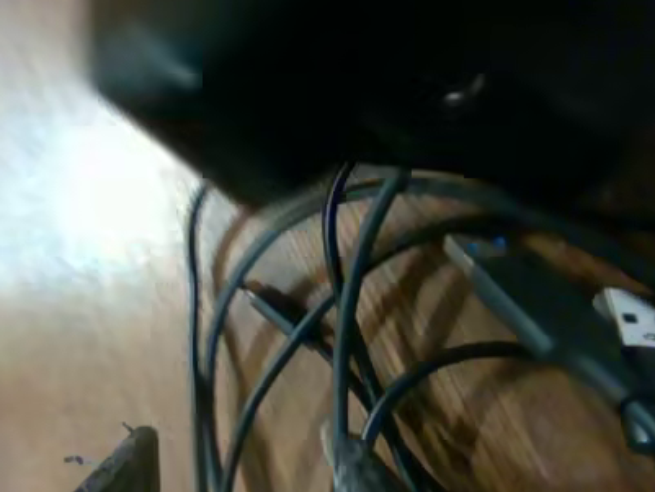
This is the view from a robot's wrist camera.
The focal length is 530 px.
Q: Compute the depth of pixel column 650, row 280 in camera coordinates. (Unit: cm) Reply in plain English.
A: Pixel column 650, row 280 has a depth from the camera of 11.3 cm.
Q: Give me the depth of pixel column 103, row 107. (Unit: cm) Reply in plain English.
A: Pixel column 103, row 107 appears at a camera distance of 19.7 cm.
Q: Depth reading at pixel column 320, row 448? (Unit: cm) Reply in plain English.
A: From the viewpoint of this photo, pixel column 320, row 448 is 13.6 cm away.
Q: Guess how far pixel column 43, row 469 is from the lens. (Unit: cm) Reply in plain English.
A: Measured from the camera, pixel column 43, row 469 is 17.4 cm away.
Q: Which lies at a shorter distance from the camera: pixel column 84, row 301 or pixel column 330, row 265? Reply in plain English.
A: Of pixel column 84, row 301 and pixel column 330, row 265, the lower depth value goes to pixel column 330, row 265.
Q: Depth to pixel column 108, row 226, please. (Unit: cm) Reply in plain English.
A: Seen from the camera, pixel column 108, row 226 lies at a depth of 18.3 cm.
